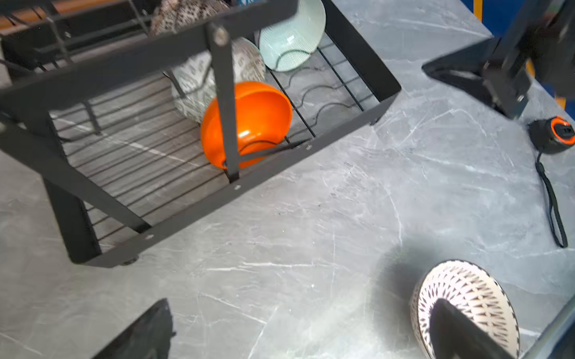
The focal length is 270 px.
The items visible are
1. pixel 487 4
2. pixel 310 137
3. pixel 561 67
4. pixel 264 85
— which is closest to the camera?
pixel 561 67

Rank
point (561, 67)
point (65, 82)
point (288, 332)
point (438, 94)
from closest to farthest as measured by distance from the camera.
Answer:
point (65, 82)
point (561, 67)
point (288, 332)
point (438, 94)

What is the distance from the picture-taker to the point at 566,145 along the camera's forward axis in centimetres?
40.1

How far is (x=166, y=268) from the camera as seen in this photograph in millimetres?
321

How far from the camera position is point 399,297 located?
0.334 m

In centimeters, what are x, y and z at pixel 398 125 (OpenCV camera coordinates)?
(18.0, -8.2, 41.7)

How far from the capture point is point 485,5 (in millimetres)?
559

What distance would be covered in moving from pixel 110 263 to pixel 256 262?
15.0 cm

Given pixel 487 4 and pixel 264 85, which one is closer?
pixel 264 85

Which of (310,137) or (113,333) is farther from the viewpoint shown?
(310,137)

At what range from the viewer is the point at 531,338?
1.092 feet

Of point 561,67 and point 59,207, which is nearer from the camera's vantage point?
point 561,67

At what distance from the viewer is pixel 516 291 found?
350 mm

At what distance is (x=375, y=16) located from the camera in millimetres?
493

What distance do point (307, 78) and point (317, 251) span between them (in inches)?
9.87

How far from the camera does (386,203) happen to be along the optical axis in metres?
0.372

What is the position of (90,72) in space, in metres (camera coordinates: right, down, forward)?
(-0.084, -0.044, 0.118)

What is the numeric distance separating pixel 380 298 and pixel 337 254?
0.071 m

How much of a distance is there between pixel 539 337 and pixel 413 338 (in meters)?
0.174

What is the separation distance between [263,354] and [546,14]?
35.6 centimetres

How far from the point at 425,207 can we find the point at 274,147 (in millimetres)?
232

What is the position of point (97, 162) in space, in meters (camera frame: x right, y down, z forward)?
(-0.236, -0.021, 0.348)

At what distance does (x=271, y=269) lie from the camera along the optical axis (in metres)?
0.331
